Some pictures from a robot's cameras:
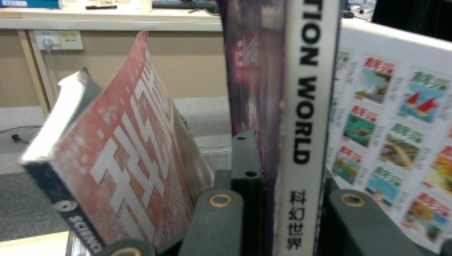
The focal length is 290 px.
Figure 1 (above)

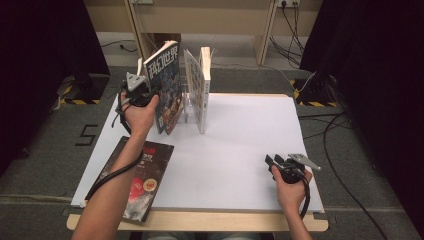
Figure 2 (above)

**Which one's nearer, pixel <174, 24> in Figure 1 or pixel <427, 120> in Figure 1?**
pixel <427, 120> in Figure 1

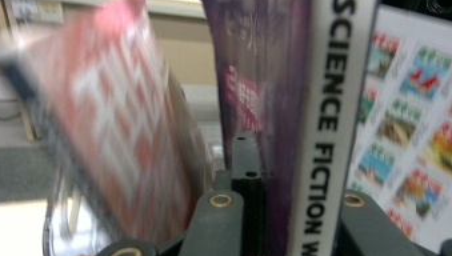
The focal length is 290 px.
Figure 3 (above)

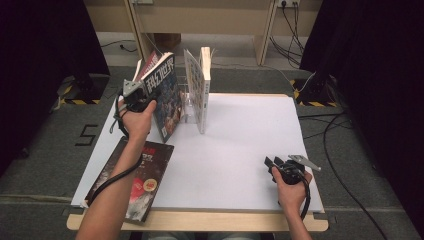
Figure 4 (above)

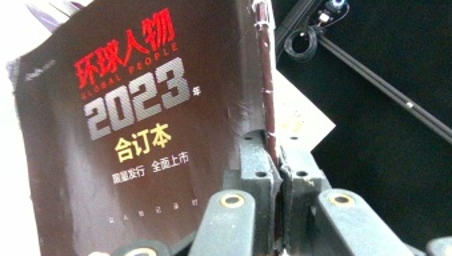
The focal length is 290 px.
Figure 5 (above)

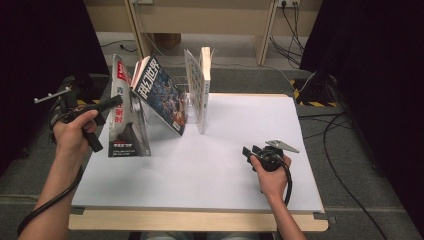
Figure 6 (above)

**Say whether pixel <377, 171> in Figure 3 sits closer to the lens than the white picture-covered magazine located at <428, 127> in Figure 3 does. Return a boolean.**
false

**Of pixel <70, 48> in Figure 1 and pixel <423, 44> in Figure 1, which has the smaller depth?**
pixel <423, 44> in Figure 1

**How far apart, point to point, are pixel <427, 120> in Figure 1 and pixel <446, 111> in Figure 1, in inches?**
0.5in

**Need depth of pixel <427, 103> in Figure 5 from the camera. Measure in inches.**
44.9in

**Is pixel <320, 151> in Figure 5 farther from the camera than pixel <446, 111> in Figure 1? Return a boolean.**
true

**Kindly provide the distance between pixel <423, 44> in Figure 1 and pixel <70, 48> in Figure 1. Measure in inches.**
55.3in

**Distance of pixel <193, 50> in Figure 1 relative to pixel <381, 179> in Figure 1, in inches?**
51.6in

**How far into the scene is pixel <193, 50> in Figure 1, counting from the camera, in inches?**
55.8in

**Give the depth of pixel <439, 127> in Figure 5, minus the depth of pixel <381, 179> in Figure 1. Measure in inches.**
35.6in

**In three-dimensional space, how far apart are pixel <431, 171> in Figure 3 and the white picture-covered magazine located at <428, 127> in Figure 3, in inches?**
1.1in

